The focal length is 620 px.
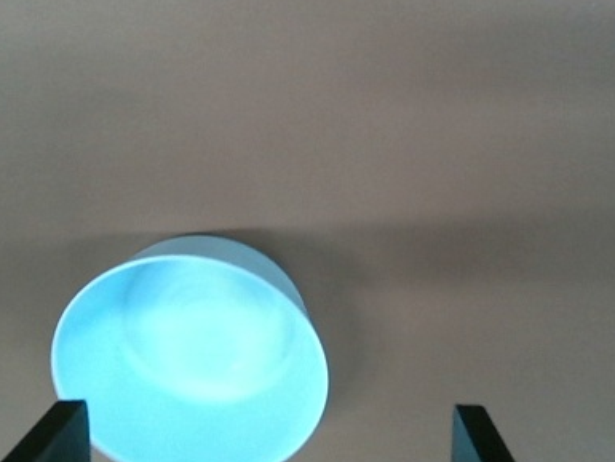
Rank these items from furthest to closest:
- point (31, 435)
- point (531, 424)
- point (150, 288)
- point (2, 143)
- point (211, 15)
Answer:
point (531, 424), point (150, 288), point (2, 143), point (211, 15), point (31, 435)

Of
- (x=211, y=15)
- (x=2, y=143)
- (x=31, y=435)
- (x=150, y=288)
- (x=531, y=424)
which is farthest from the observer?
(x=531, y=424)

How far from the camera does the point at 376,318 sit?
0.308 meters

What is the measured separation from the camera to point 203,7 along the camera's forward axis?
248mm

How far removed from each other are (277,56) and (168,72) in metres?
0.047

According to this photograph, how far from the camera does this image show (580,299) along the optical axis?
300 mm

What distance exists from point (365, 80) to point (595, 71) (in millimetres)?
97

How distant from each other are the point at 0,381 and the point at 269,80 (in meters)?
0.216

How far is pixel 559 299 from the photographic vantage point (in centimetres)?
30.0

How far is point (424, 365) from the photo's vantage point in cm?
31.9

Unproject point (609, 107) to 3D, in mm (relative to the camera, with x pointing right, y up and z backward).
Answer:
(130, 53, -260)

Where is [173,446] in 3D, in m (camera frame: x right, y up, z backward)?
(-0.066, -0.106, -0.311)

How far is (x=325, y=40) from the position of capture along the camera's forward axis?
252 millimetres

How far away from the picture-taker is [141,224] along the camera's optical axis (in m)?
0.290

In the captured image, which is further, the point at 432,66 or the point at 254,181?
the point at 254,181

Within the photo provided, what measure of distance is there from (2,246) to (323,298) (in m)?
0.156

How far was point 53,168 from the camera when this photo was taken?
0.918ft

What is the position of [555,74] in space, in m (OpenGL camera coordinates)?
(0.105, 0.066, -0.255)

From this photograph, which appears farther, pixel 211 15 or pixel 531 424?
pixel 531 424

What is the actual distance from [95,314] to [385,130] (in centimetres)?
15.6

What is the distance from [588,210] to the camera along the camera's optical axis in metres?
0.280

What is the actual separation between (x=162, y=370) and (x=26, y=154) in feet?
0.414

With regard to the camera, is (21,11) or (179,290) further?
(179,290)
